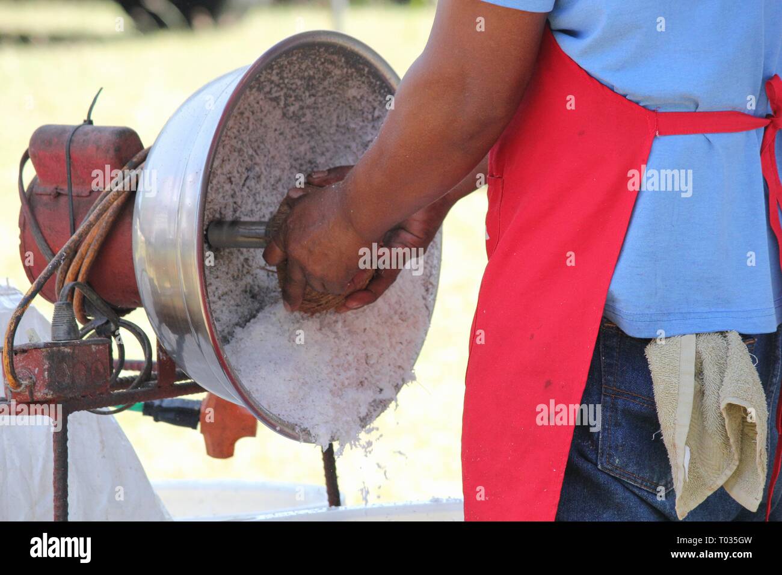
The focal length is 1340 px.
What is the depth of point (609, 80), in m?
1.199
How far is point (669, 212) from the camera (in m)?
1.203
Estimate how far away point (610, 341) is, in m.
1.231
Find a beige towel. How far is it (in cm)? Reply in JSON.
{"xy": [710, 416], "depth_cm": 121.1}
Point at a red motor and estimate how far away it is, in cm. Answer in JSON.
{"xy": [86, 192], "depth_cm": 159.2}
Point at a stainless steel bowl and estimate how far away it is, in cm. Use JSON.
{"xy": [195, 172], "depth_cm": 137.4}
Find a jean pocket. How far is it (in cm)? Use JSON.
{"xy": [632, 420], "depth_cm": 122.7}
